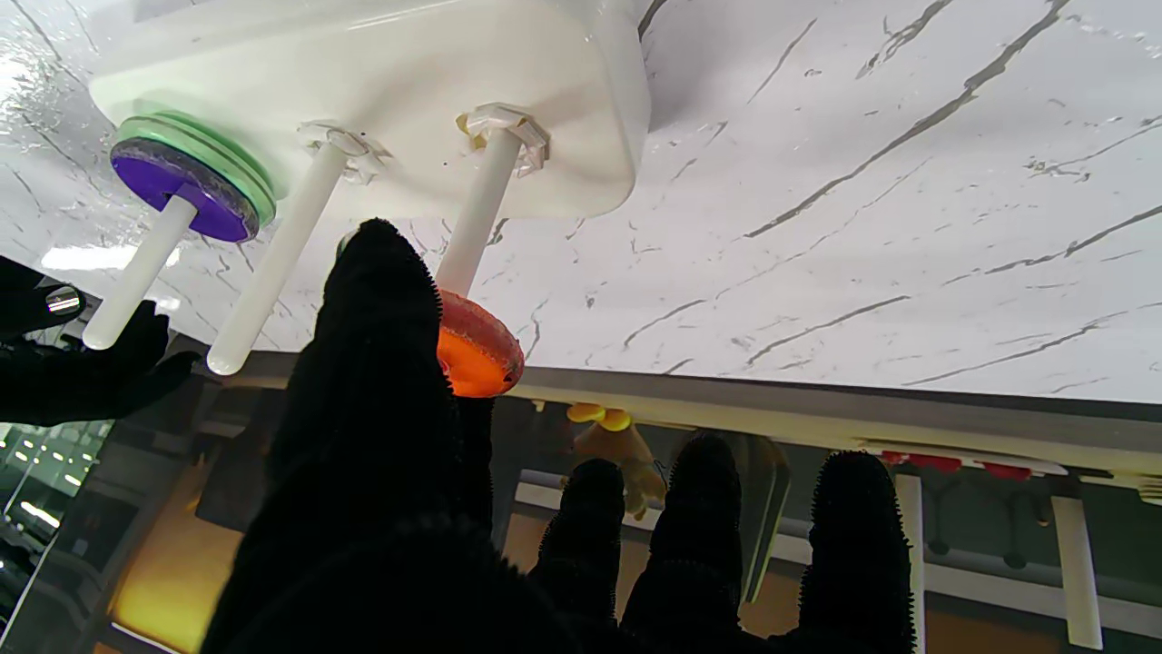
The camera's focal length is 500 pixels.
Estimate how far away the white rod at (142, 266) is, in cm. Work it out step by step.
True size ≈ 6.5 cm
Edge pixels: (91, 348), (185, 201)
Size in pixels = √((185 − 91)² + (348 − 201)²) = 174 px
Distance from the camera = focal length × true size / size in pixels = 500 × 6.5 / 174 = 18.7 cm
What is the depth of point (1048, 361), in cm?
24.9
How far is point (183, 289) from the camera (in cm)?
54.0
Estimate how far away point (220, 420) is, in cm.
101.7
